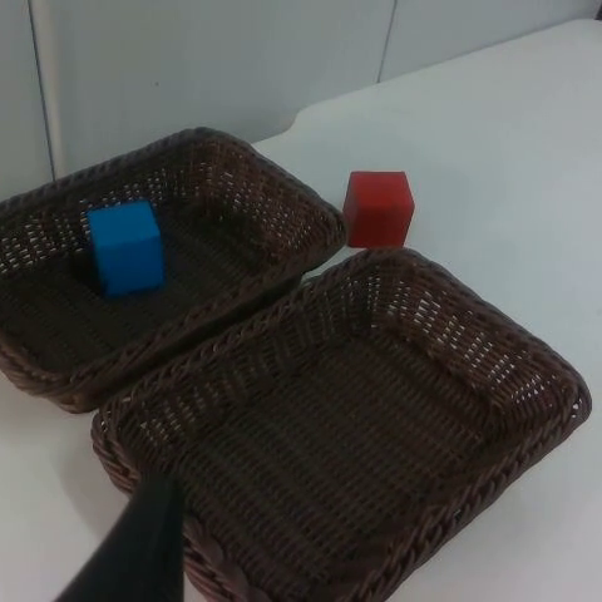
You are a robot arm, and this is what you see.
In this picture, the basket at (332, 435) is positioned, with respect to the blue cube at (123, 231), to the right.
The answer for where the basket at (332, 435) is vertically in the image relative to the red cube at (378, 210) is down.
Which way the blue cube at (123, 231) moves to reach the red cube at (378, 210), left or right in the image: right.
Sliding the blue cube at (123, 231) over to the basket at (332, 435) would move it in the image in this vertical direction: down.
